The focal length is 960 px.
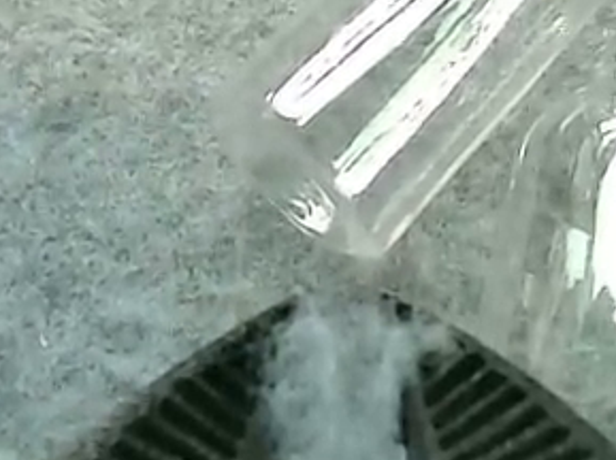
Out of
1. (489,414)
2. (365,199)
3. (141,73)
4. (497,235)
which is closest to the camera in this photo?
(489,414)

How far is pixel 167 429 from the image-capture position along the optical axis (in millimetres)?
107

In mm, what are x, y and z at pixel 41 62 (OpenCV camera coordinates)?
(-58, -37, 214)

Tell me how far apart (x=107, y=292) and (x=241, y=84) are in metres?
0.053

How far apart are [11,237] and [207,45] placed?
0.058 m

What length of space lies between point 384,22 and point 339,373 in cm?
7.1

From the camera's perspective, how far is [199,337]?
18.6 centimetres

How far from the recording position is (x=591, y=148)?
189 mm

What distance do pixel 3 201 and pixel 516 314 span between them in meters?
0.106

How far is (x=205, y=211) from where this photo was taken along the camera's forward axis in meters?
0.196

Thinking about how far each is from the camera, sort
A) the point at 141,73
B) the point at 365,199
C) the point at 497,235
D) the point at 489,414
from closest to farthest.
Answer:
the point at 489,414
the point at 365,199
the point at 497,235
the point at 141,73

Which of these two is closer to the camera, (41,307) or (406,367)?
(406,367)

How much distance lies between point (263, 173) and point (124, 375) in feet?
0.157

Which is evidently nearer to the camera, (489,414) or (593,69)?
(489,414)

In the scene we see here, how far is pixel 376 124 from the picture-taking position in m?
0.166

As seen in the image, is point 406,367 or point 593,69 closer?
point 406,367

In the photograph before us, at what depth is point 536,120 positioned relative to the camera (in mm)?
198

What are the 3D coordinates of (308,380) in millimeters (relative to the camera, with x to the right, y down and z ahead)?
(0, 18, 117)

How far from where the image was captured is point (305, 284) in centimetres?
18.8

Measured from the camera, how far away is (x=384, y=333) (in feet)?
0.403

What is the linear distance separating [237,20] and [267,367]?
11.7 centimetres

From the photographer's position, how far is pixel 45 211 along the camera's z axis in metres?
0.199

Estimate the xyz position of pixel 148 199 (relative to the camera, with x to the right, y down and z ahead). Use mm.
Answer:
(-32, -6, 198)
